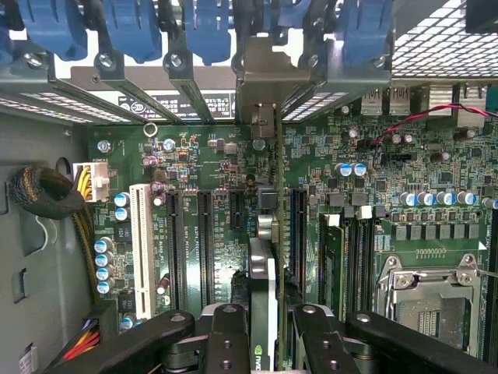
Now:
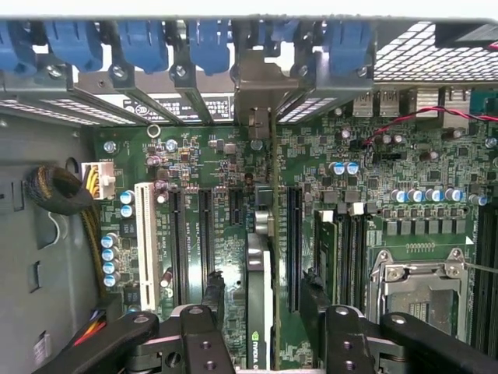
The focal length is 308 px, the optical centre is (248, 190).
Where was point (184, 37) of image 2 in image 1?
[179, 23]
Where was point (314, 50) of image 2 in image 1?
[326, 38]
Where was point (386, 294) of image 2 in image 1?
[394, 302]
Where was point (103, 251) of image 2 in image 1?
[96, 256]
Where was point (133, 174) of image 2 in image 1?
[128, 175]
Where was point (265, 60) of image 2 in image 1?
[272, 48]
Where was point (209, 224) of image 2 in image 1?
[209, 228]
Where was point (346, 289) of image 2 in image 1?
[353, 297]
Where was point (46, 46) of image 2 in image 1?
[24, 31]
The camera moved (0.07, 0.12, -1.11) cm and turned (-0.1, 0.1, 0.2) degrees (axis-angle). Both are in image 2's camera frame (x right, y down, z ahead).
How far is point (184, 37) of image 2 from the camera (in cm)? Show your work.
Match in image 1: (179, 23)
Lens distortion: small
With the camera's turn undone = (179, 23) rotated by (0.1, -0.1, -0.2) degrees = (178, 22)
Shift in y = 22 − 37 = -15 px
Pixels from centre = 22 − 190 = -168 px
Depth = (focal length × move down − pixels from centre × move ahead) ÷ shift = (308 × 0.12 − (-168) × (-1.11)) ÷ (-15) = (36.96 − 186.48) ÷ (-15) = -149.52 ÷ (-15) = 10.0 cm
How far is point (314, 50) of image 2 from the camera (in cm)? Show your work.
Match in image 1: (326, 38)
Lens distortion: small
With the camera's turn undone = (326, 38) rotated by (0.1, -0.1, -0.2) degrees = (325, 37)
Shift in y = 37 − 50 = -13 px
Pixels from centre = 37 − 190 = -153 px
Depth = (focal length × move down − pixels from centre × move ahead) ÷ shift = (308 × 0.12 − (-153) × (-1.11)) ÷ (-13) = (36.96 − 169.83) ÷ (-13) = -132.87 ÷ (-13) = 10.2 cm
